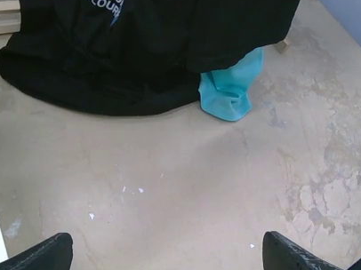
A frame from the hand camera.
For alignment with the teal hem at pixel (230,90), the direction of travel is right.
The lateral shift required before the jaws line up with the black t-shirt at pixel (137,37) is 5.0 centimeters to the left.
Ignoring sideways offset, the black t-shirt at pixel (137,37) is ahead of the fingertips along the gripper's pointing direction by 34.9 centimeters.
